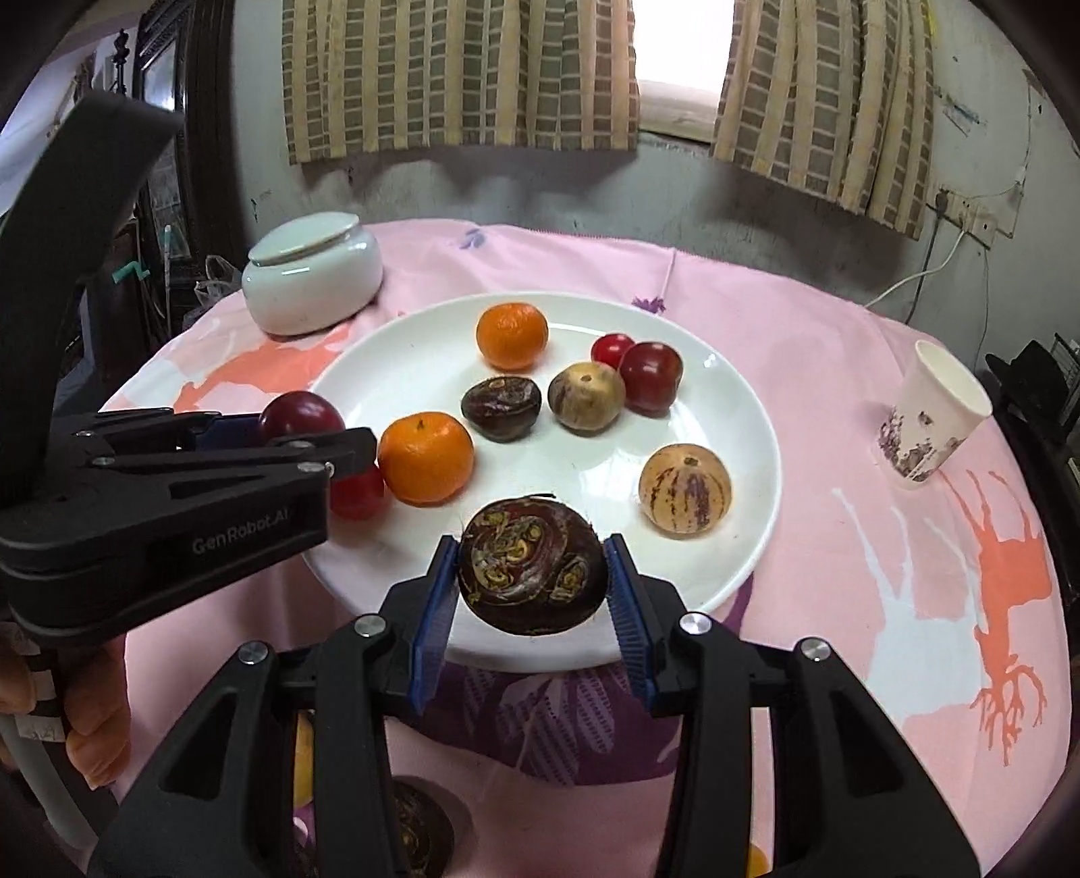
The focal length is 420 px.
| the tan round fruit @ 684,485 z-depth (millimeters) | 160 |
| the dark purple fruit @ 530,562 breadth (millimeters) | 38 |
